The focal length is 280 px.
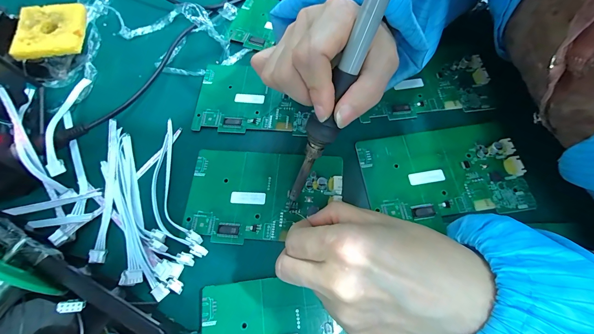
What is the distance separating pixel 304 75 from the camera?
162 millimetres

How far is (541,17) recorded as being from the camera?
18.2 cm

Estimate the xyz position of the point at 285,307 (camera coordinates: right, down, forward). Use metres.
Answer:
(-0.008, 0.102, 0.204)

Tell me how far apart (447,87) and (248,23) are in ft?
0.77

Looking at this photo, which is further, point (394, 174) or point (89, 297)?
point (394, 174)

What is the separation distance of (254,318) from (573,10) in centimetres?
27.9

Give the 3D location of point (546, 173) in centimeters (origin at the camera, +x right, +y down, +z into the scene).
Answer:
(21.4, 0.5, 24.3)

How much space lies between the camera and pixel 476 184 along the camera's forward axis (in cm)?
23.8

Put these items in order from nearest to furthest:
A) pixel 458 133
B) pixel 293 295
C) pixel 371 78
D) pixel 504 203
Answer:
pixel 371 78 → pixel 293 295 → pixel 504 203 → pixel 458 133

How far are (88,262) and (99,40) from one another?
0.26 meters

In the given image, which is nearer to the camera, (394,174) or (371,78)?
(371,78)

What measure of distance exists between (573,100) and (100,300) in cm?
32.1

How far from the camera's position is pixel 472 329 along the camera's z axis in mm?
138

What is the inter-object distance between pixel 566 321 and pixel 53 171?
0.34 m

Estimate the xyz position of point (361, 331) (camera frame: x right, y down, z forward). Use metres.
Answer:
(0.035, 0.089, 0.152)

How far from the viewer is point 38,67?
0.30 meters

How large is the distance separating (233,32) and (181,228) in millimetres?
227

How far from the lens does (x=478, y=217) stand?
17.3 cm

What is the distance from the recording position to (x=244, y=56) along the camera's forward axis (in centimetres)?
31.7

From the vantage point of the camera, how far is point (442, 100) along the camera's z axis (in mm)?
277

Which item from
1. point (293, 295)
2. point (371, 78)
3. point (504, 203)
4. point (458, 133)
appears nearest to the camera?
point (371, 78)

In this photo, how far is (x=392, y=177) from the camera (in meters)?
0.24

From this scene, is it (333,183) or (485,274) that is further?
(333,183)
